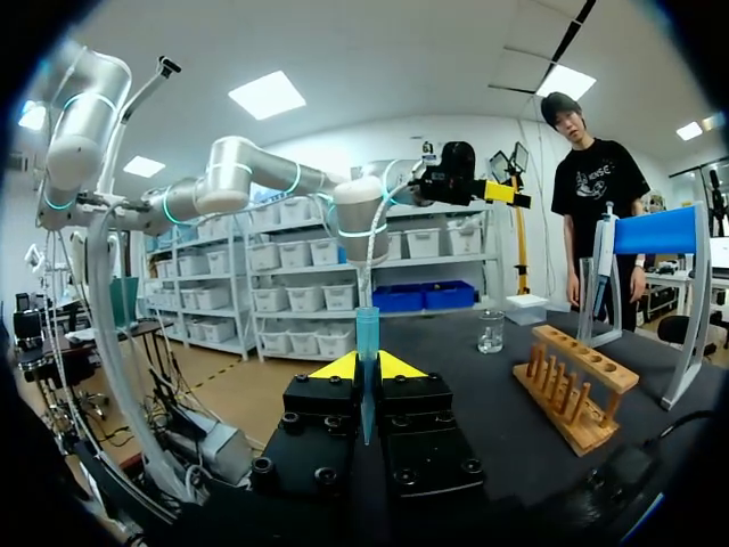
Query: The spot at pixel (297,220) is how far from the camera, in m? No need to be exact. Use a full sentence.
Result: The camera sees the spot at pixel (297,220) at a depth of 2.16 metres.
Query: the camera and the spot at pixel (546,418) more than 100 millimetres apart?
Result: Yes
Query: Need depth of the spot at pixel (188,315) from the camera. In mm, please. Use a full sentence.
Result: From the lens, the spot at pixel (188,315) is about 2655 millimetres away.
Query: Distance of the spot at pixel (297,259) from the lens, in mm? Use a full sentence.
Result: The spot at pixel (297,259) has a depth from the camera of 2142 millimetres.
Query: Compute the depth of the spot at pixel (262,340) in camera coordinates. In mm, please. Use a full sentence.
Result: The spot at pixel (262,340) lies at roughly 2239 millimetres from the camera.
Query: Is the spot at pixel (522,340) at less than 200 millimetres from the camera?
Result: No
